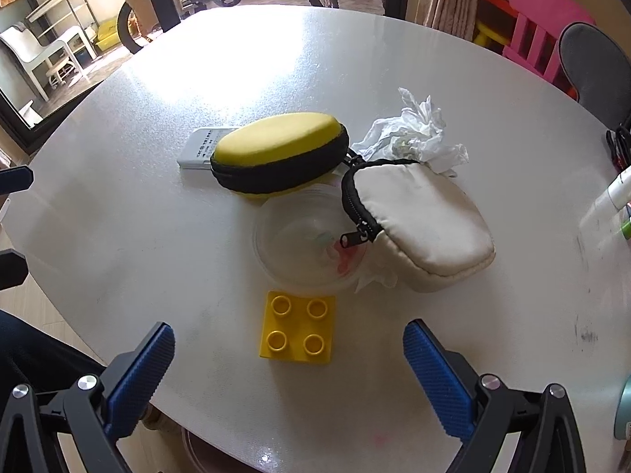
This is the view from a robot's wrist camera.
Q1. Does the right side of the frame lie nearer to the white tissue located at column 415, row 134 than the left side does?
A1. yes

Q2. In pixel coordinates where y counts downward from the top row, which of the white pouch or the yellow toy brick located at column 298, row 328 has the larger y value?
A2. the yellow toy brick

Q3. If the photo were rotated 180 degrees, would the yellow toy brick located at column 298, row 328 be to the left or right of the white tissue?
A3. right

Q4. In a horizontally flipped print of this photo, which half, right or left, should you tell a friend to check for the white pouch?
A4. left

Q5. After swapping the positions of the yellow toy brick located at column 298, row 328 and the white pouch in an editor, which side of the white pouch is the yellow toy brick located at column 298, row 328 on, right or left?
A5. right

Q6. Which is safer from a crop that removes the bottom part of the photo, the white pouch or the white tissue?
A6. the white tissue

